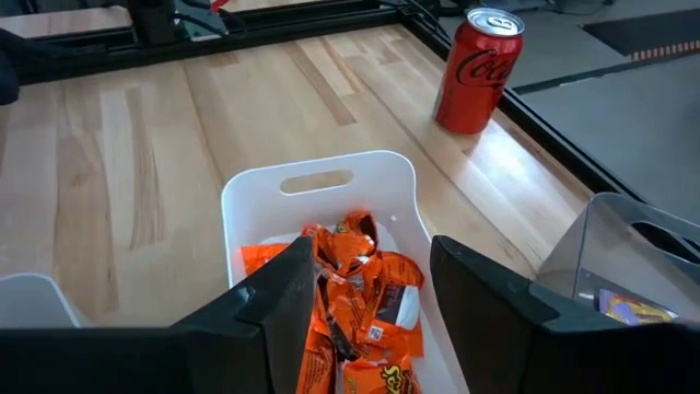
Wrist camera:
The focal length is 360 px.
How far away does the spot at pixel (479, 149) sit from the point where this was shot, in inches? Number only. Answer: 15.9
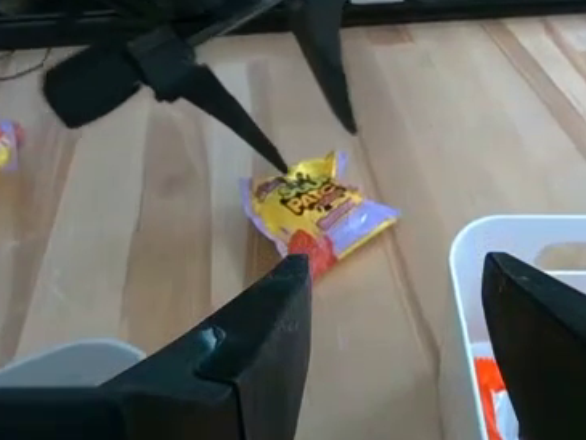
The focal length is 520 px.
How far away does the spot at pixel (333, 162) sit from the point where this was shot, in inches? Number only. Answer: 12.2
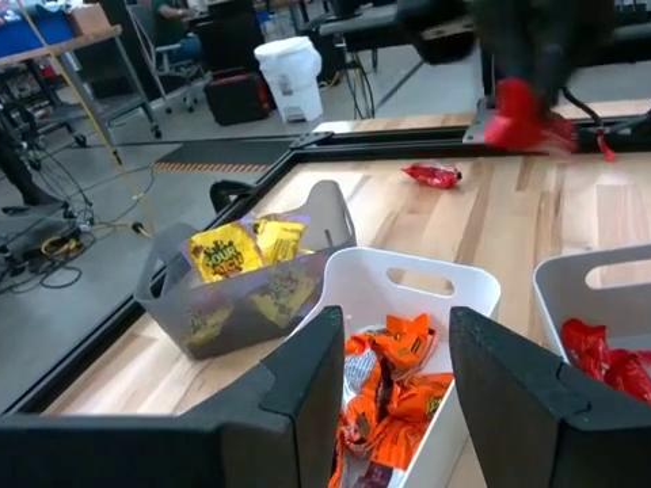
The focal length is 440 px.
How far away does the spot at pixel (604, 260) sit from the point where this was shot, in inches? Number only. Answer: 10.9
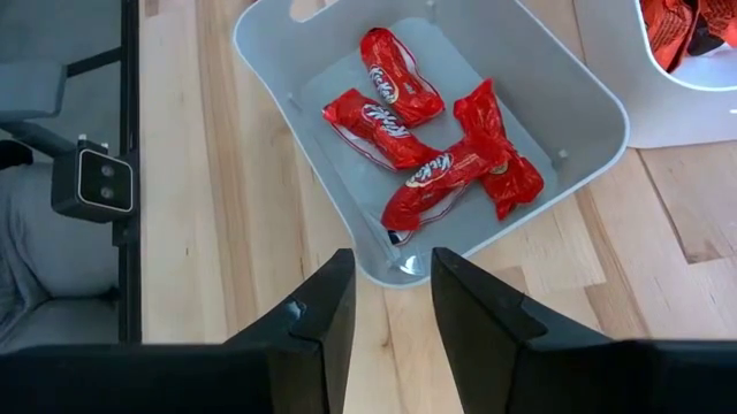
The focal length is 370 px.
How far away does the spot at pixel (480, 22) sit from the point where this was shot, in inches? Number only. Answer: 8.9
